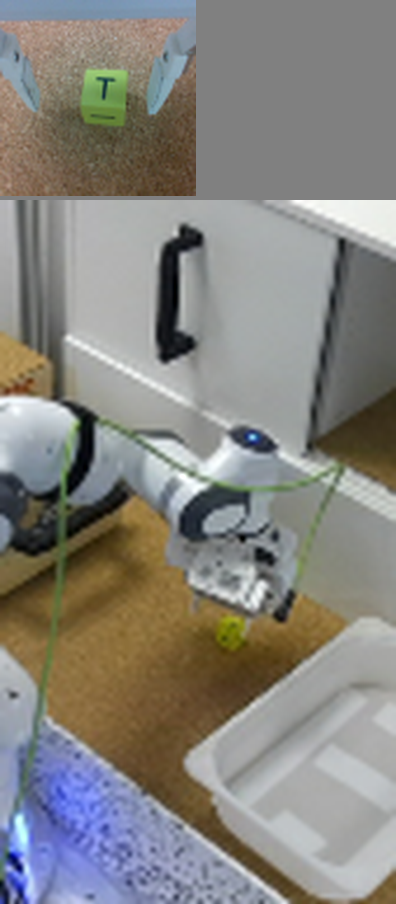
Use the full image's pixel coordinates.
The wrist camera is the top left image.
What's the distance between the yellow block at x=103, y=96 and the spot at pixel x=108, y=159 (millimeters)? The distance is about 52 millimeters.
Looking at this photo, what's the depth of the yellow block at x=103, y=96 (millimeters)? Estimated at 186 millimeters.
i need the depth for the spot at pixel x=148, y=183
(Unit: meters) Around 0.187 meters.
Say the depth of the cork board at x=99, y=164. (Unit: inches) 7.7 inches or so.
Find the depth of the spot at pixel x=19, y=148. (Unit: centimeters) About 20.4 centimeters.
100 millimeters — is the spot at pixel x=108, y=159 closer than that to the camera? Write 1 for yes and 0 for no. 0
